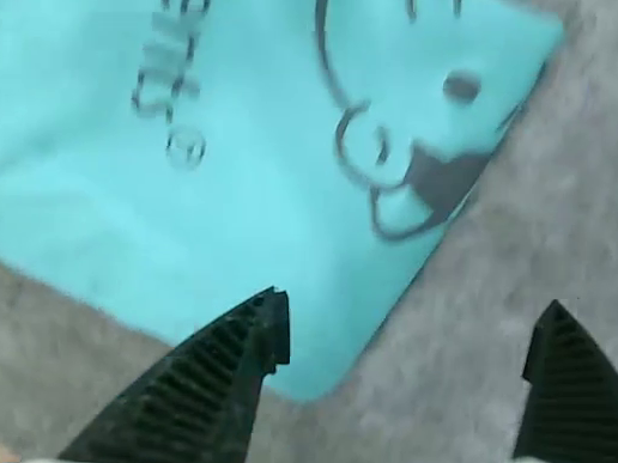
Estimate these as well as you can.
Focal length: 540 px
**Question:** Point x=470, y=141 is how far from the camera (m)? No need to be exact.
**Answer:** 0.17 m

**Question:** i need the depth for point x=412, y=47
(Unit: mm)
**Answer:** 167 mm

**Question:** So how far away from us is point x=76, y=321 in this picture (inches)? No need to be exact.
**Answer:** 8 in

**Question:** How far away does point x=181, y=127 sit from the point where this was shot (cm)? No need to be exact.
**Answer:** 18 cm

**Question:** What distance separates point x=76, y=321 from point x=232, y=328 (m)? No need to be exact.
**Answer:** 0.12 m

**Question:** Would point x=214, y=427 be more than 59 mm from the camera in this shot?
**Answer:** Yes

